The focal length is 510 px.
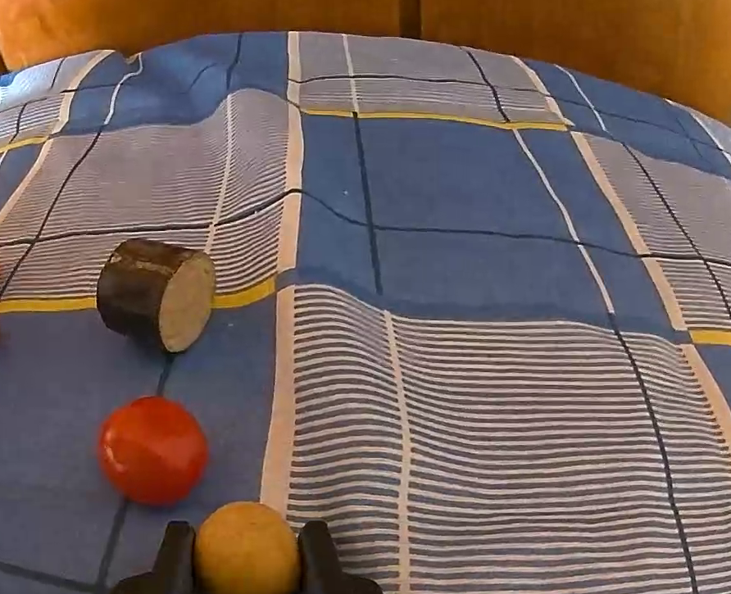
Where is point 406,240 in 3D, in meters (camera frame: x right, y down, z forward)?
(0.017, -0.024, 0.209)

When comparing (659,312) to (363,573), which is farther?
(659,312)

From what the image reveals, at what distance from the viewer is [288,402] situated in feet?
0.457

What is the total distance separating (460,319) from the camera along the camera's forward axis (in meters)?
0.179

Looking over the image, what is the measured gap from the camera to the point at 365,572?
10.7 cm

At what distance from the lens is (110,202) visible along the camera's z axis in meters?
0.227

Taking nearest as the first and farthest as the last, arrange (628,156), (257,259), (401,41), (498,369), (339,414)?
(339,414) → (498,369) → (257,259) → (628,156) → (401,41)

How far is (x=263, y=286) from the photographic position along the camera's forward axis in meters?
0.172

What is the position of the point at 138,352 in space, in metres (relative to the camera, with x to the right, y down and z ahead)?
(-0.078, 0.018, 0.161)

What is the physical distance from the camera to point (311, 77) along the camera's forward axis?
319 millimetres

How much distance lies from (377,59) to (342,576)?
0.336m

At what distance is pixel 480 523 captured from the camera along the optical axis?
123mm

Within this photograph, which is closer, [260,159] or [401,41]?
[260,159]

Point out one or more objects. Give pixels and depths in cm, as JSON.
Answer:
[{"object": "small yellow fruit", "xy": [247, 569], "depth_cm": 9.5}]

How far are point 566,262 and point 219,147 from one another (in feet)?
0.584

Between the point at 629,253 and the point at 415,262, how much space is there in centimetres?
11.0

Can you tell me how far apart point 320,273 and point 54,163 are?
0.205 m

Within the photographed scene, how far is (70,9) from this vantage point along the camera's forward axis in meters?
0.351
